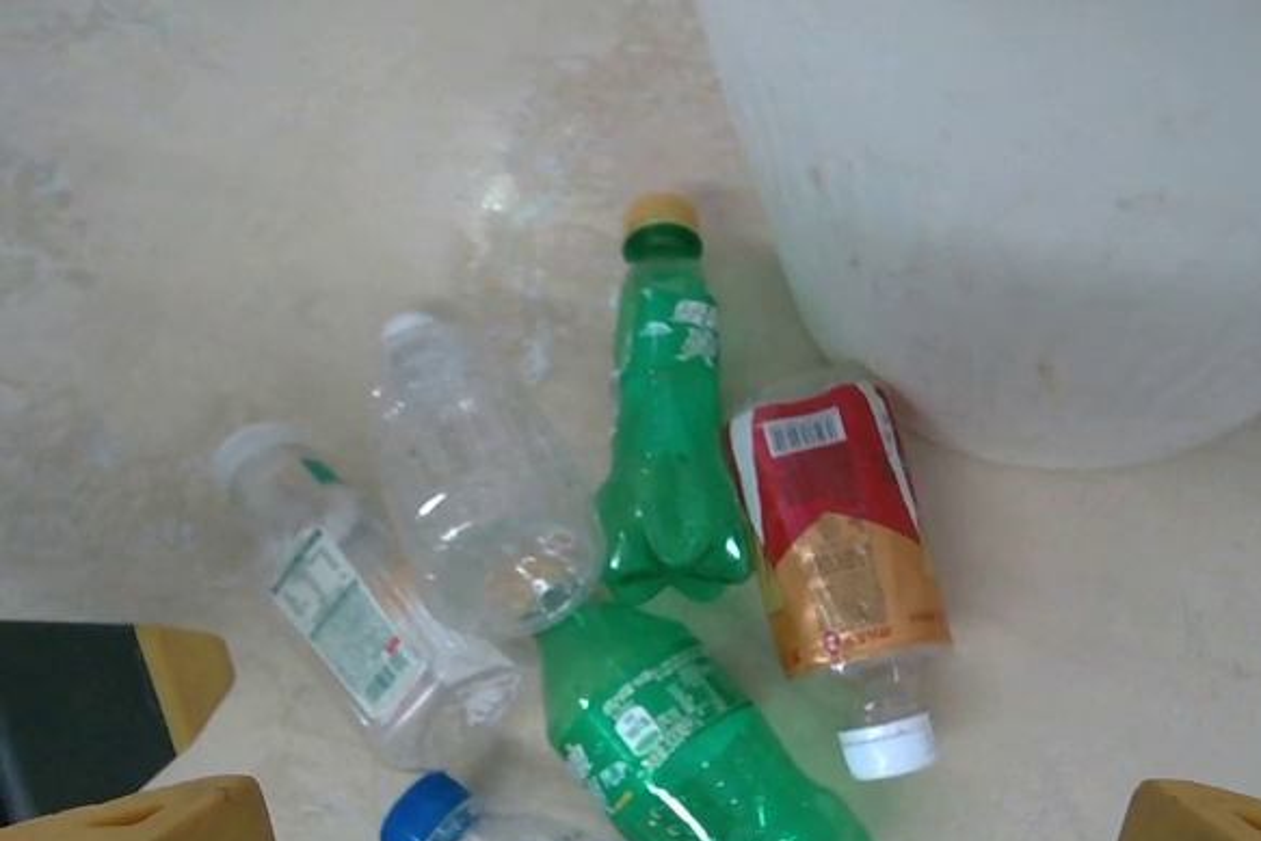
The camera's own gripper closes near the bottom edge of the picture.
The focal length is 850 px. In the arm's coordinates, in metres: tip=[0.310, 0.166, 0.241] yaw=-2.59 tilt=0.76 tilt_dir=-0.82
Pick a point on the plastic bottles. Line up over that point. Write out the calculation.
Plastic bottles: at (704, 779)
Where the gripper would land: (804, 778)
Error right in the image ≈ -0.029 m
Error up in the image ≈ 0.000 m
Image right, in the arm's axes = (cos(yaw), sin(yaw)) = (cos(-2.59), sin(-2.59)) = (-0.852, -0.524)
Image up, in the arm's axes = (-sin(yaw), cos(yaw)) = (0.524, -0.852)
Move = error right × image right + error up × image up = -0.029 × (-0.852, -0.524) + 0.000 × (0.524, -0.852) = (0.025, 0.015) m
Target = tip + move = (0.310, 0.166) + (0.025, 0.015) = (0.335, 0.181) m
Length of the move = √(0.025² + 0.015²) = 0.029 m
Lined up before the move (within 0.02 m)? 0.029 ≥ 0.02, so no
